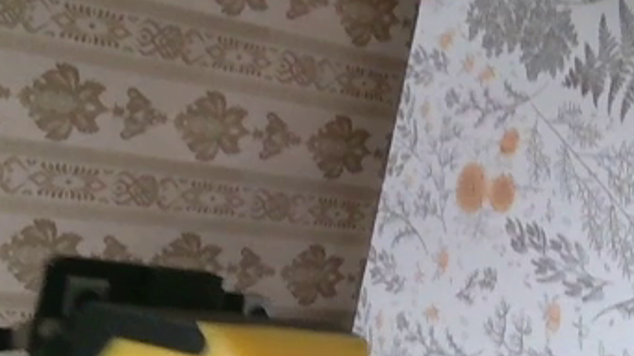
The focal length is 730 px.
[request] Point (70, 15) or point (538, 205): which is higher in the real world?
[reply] point (70, 15)
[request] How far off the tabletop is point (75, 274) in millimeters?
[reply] 321
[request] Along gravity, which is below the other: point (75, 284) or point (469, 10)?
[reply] point (469, 10)
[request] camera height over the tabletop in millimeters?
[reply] 342
